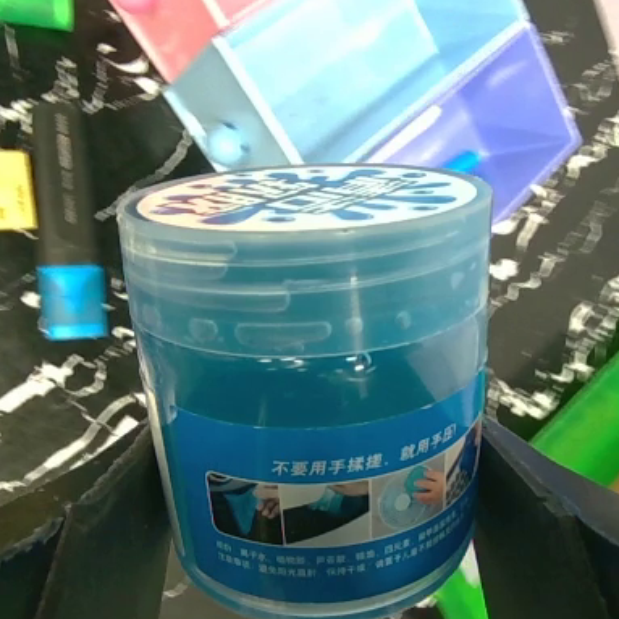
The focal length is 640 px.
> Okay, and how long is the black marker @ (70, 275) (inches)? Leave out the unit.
4.1
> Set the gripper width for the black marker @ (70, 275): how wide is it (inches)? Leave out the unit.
0.9
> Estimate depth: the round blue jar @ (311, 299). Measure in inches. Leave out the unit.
3.3
